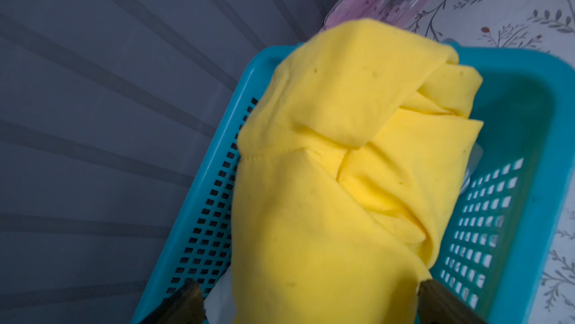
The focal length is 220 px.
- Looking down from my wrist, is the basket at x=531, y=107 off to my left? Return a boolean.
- false
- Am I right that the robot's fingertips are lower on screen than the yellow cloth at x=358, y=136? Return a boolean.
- true
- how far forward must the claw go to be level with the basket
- 60 millimeters
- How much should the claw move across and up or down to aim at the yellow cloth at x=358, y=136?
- 23 millimeters to the right; 52 millimeters up
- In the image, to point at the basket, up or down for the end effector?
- up
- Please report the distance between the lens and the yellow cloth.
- 103 millimeters
